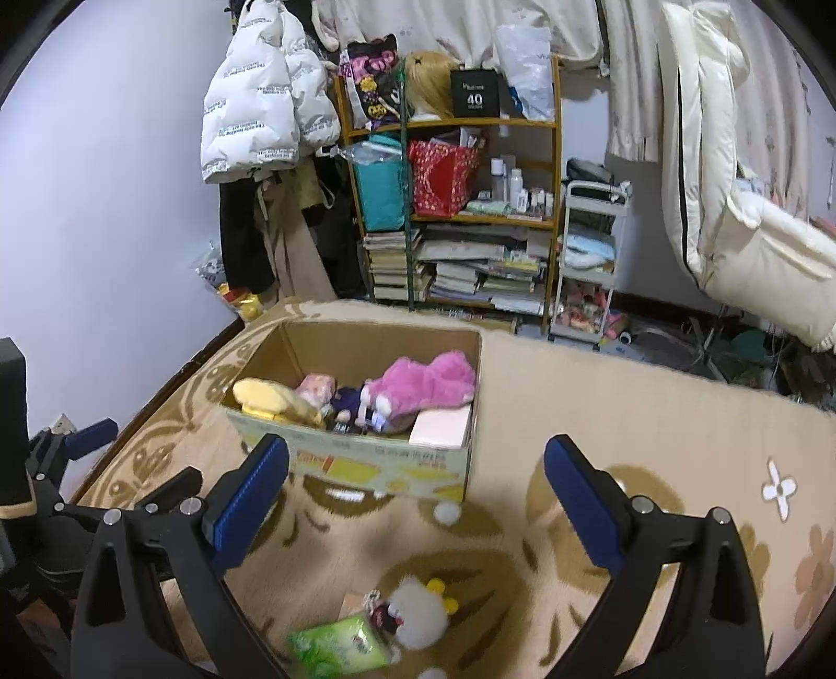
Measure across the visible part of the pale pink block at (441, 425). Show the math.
Actual size ≈ 5.1 cm
Opposite edges: (414, 424), (467, 427)
Size in pixels = sqrt((467 - 414)^2 + (427 - 424)^2) = 53 px
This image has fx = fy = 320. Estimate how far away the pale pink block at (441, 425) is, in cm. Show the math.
Depth = focal length * actual size / size in pixels = 320 * 5.1 / 53 = 30.8 cm
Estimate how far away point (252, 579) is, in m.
0.237
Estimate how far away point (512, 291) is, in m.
1.116
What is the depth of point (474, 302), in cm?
115.0
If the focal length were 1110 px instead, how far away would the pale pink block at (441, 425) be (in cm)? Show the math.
Depth = focal length * actual size / size in pixels = 1110 * 5.1 / 53 = 106.8 cm
